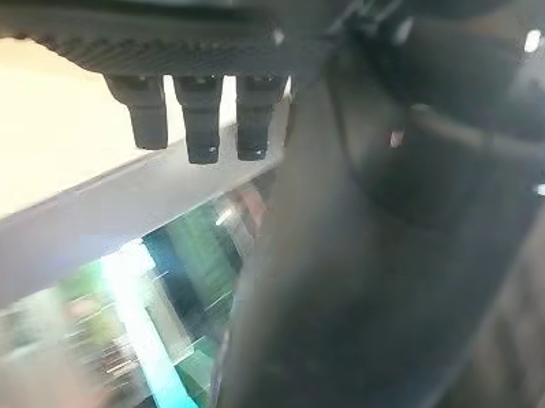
(1) Would the point at (288, 292) be more than 0.03 meters from the camera in this shot?
Solution: yes
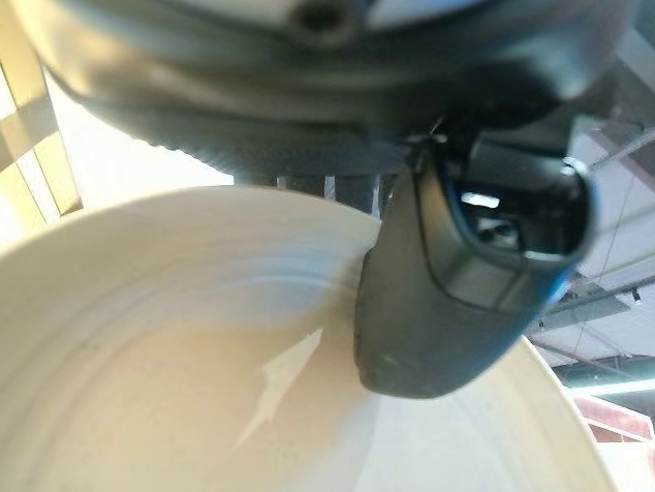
(2) Would the point at (61, 412) be more than 0.2 meters from the camera in this shot?
Solution: no
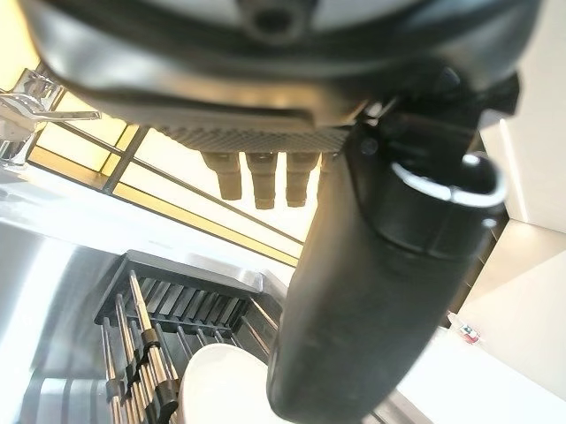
(3) Would the point at (450, 132) be more than 0.1 meters from the camera in this shot?
Solution: no
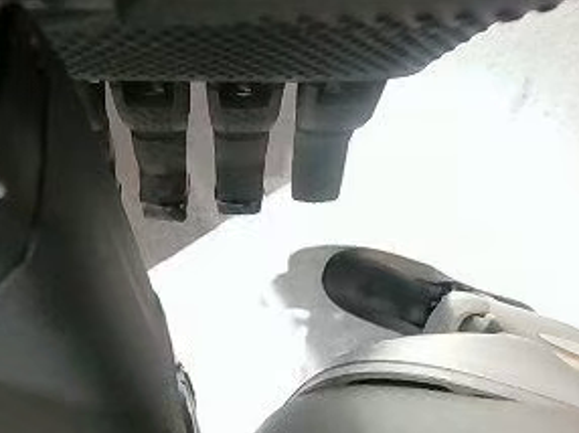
(4) Would the point at (478, 266) be more than 0.5 meters from the camera in this shot?
Solution: yes
